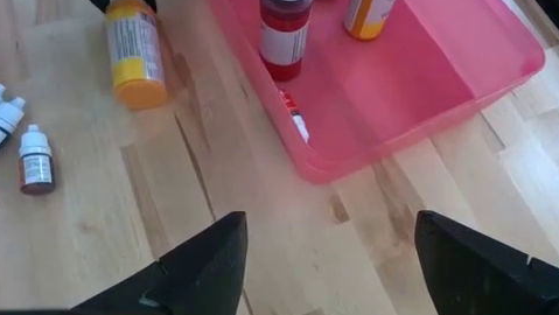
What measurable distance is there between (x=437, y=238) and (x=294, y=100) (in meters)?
0.221

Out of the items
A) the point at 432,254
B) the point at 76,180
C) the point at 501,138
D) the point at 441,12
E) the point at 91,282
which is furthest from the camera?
the point at 441,12

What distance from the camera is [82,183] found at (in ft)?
0.872

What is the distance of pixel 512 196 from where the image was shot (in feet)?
0.908

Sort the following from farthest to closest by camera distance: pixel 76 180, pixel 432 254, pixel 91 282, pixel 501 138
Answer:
pixel 501 138
pixel 76 180
pixel 91 282
pixel 432 254

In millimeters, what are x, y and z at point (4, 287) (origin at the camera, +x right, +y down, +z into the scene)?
(-166, 79, 237)

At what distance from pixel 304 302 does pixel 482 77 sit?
23.5 centimetres

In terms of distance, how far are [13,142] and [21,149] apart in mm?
25

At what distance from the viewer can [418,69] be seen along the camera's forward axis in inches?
12.54

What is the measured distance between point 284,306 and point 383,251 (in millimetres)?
77

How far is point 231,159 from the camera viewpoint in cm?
27.8

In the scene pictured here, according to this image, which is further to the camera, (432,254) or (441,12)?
(441,12)

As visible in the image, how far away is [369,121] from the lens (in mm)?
296

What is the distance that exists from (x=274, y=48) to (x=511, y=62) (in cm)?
17.9

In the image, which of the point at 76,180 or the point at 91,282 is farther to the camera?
the point at 76,180

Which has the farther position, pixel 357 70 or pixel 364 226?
pixel 357 70

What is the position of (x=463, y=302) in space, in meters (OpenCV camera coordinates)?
(0.040, 0.031, 0.079)

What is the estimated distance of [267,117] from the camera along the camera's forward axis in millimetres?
293

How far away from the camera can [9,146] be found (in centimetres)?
27.3

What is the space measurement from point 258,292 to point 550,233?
0.714 feet

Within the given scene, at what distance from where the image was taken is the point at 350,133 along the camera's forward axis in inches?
11.46

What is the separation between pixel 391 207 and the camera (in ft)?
0.884

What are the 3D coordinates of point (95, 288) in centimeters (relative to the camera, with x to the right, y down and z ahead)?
(-11.4, 8.1, 23.9)
